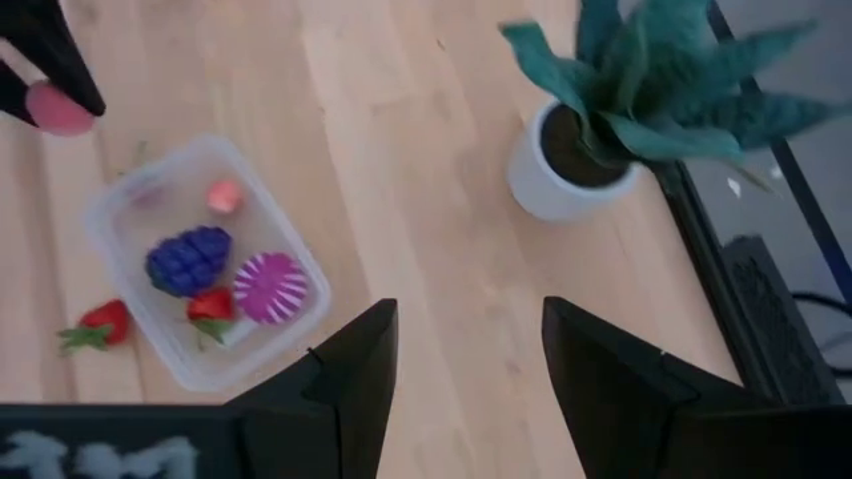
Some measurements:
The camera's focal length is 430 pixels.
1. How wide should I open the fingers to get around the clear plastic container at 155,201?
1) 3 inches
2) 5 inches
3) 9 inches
2
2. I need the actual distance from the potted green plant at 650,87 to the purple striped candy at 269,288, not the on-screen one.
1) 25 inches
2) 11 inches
2
